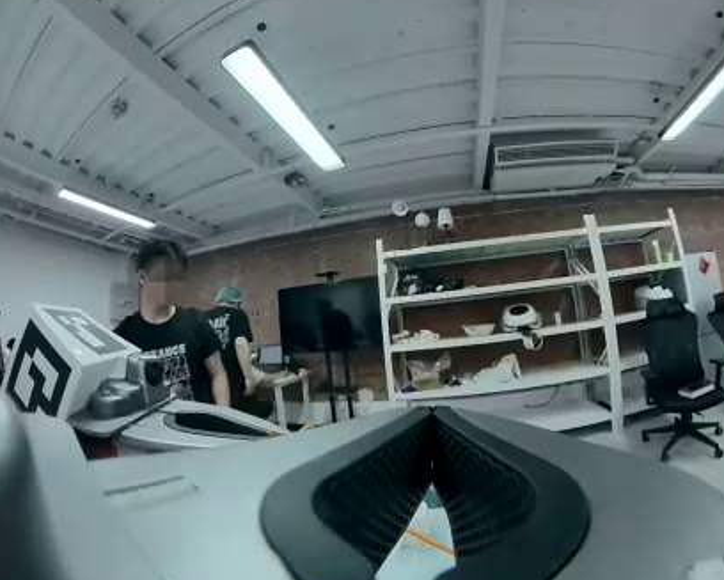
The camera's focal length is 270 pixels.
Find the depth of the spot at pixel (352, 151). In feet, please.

Roughly 7.6 ft.

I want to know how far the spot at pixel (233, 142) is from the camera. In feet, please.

That's 6.8 ft.

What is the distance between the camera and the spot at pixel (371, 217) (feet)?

The spot at pixel (371, 217) sits about 10.6 ft away.

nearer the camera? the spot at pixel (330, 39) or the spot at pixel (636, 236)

Looks like the spot at pixel (330, 39).

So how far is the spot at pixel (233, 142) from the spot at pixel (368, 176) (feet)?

They're about 4.7 ft apart.

